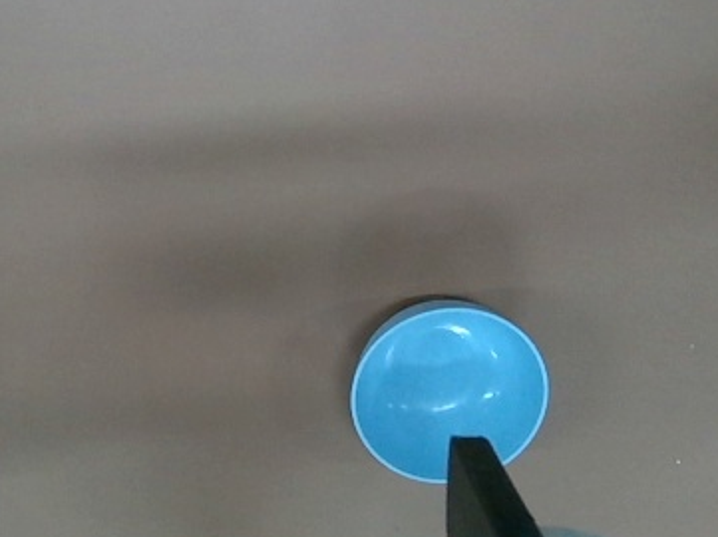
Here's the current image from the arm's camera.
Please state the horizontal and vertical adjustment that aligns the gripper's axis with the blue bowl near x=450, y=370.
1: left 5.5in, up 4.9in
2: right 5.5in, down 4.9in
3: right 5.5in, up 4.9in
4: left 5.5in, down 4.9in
2
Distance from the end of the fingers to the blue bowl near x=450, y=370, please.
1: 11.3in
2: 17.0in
2
